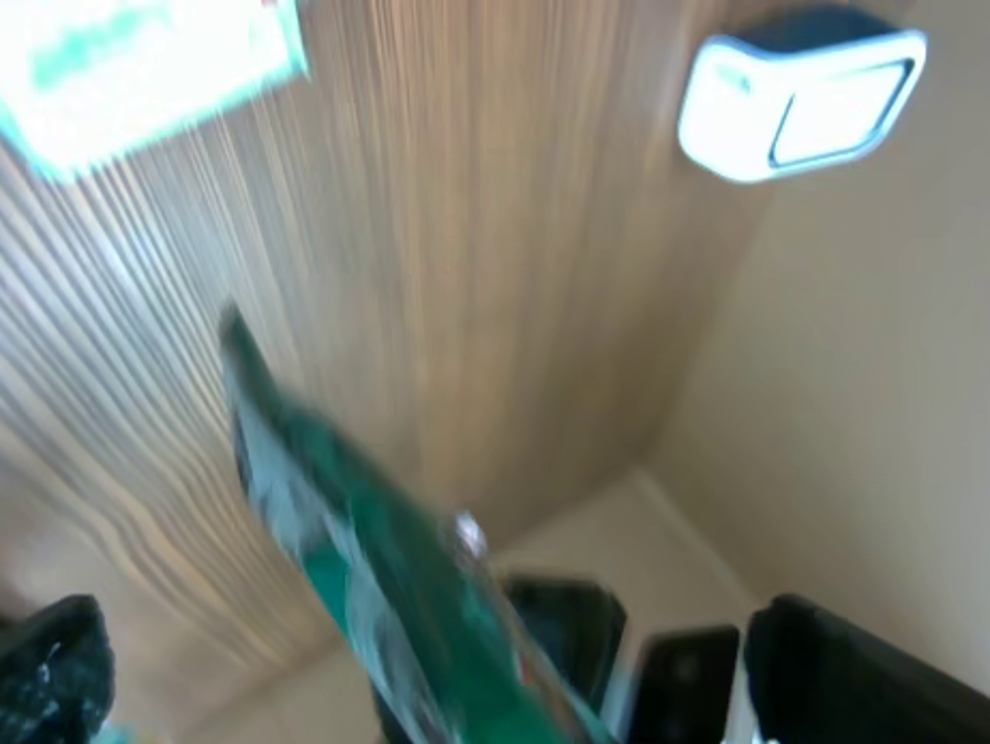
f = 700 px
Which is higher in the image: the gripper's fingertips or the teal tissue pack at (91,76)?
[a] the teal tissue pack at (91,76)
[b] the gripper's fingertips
a
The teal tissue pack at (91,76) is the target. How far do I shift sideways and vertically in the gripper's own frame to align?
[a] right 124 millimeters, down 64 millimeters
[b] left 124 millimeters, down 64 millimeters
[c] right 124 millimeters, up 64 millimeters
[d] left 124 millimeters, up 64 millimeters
d
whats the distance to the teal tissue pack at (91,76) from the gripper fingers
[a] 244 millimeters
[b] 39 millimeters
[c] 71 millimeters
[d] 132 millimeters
a
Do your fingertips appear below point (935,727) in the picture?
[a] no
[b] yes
a
